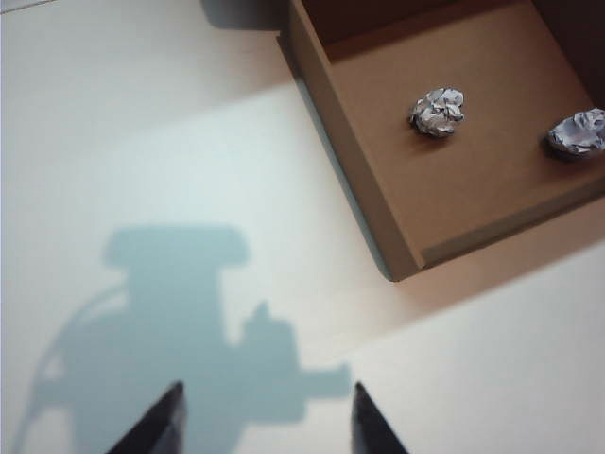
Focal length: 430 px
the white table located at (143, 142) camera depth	30.3 centimetres
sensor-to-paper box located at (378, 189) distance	24.5 centimetres
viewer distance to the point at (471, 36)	33.5 centimetres
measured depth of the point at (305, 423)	27.0 centimetres
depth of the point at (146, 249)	28.7 centimetres
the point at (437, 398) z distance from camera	27.7 centimetres
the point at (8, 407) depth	26.2 centimetres
